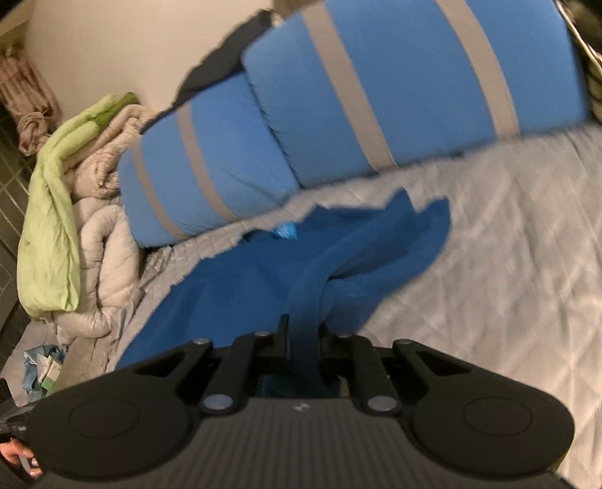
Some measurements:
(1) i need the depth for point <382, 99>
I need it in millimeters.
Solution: Approx. 378 mm.
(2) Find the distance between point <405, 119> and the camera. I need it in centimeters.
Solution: Approx. 38.1 cm.
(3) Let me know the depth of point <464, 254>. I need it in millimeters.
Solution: Approx. 277 mm.
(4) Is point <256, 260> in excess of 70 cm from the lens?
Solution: No.
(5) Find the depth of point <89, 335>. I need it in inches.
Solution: Approx. 25.8 in.
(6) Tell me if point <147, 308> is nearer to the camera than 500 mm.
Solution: No.
